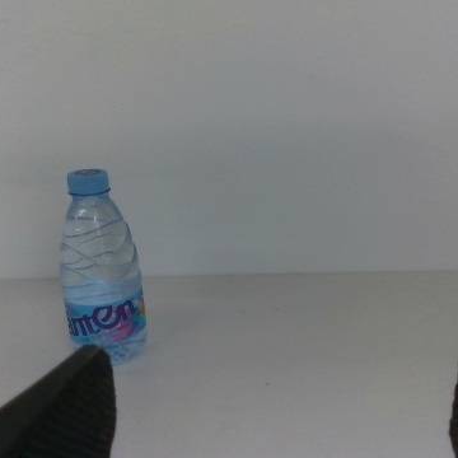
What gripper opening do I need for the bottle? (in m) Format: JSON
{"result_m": 0.063}

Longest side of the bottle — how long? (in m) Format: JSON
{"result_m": 0.164}

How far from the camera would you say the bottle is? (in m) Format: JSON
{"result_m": 0.467}

